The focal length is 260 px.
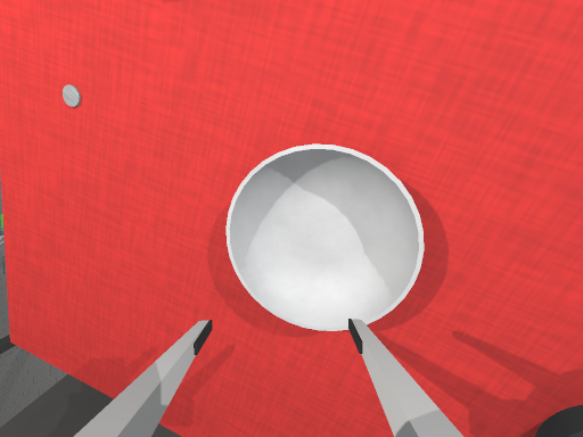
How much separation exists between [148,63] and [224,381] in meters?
0.32

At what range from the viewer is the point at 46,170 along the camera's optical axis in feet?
0.90

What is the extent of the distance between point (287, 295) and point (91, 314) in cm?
25.9

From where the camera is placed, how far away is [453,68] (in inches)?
6.66

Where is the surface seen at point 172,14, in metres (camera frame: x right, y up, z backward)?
(-0.091, 0.156, -0.202)

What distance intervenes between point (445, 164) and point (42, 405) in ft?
2.35

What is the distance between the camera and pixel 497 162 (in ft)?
0.58

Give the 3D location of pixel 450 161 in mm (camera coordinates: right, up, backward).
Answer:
(110, 40, -183)

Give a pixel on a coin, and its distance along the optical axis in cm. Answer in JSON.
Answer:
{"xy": [71, 96], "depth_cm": 24.1}

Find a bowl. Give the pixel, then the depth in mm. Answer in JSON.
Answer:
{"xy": [325, 237], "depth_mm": 216}

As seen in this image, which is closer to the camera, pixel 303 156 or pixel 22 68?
pixel 303 156

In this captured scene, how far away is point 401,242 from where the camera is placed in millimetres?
188

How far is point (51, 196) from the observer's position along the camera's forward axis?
0.28 m

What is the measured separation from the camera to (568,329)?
19.4cm

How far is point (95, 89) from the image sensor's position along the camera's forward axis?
0.771 feet

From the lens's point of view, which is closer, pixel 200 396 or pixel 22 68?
pixel 22 68

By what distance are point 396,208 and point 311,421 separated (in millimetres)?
245

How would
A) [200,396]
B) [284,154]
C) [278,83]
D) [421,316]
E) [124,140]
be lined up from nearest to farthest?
[284,154] → [278,83] → [421,316] → [124,140] → [200,396]

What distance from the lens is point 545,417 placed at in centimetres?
21.5
